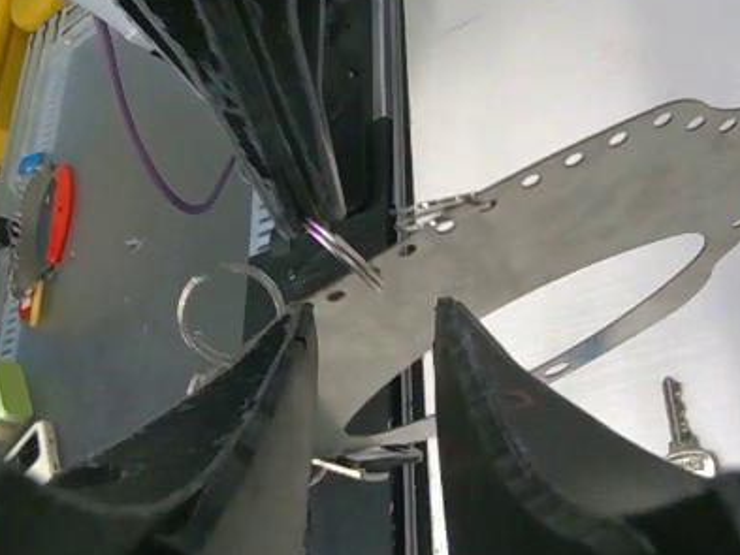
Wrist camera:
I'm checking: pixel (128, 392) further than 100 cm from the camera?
no

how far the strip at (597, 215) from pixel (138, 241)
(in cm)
57.0 cm

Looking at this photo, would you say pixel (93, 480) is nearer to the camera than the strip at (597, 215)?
yes

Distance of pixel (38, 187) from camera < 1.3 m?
yes

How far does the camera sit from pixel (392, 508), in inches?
17.6 in

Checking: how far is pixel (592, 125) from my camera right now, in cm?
42.8 cm

